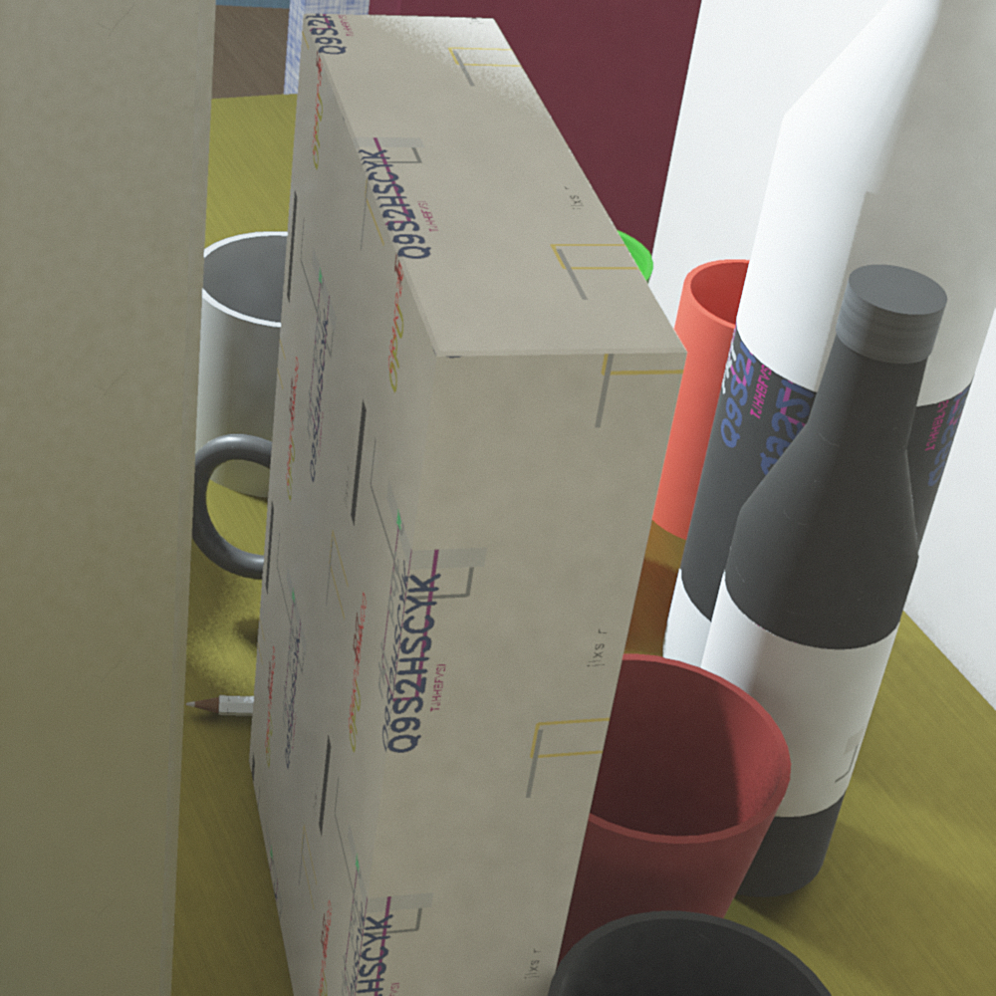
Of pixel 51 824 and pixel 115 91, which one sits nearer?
pixel 115 91

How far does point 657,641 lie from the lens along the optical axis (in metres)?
0.80

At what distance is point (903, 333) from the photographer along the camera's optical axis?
0.57 meters

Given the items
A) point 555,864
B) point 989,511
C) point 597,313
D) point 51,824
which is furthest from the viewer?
point 989,511

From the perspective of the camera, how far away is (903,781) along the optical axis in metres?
0.75

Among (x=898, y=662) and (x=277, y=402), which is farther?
(x=898, y=662)

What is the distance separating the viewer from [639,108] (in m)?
2.90

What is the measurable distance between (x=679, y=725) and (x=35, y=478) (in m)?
0.29

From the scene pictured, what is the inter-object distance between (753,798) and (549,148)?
0.771 ft

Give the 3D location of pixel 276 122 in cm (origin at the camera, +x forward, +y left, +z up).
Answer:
(115.7, 13.2, 22.4)

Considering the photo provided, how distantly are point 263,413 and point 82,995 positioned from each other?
349 mm

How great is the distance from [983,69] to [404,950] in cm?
33.5

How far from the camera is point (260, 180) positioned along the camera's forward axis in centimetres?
109.2

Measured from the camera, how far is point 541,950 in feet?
1.73

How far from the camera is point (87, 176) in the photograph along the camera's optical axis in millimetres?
379

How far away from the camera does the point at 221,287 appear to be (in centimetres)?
86.1

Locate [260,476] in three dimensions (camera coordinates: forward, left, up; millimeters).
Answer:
(841, 103, 9)
